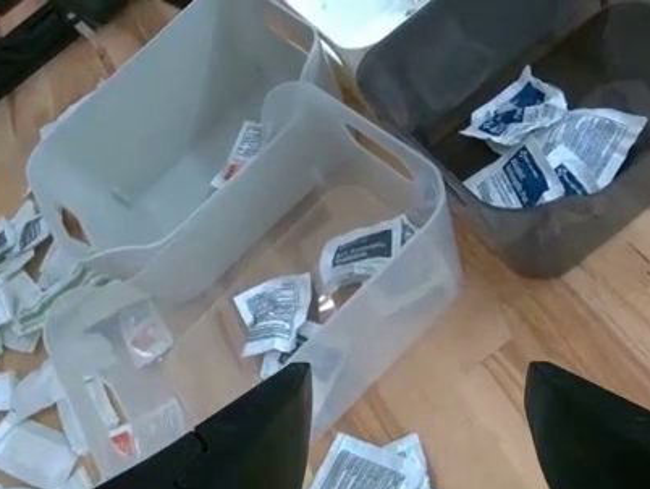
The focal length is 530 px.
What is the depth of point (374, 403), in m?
0.28
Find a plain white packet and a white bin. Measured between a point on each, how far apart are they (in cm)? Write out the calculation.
Plain white packet: pixel (369, 480), depth ≈ 25.6 cm
White bin: pixel (322, 187), depth ≈ 34.6 cm
Difference across the image ≈ 16.4 cm
Depth difference = 34.6 - 25.6 = 9.0 cm
Distance = sqrt(difference across the image^2 + depth difference^2) = sqrt(16.4^2 + 9.0^2) = 18.7 cm
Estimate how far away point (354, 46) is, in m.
0.28
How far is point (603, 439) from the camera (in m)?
0.08
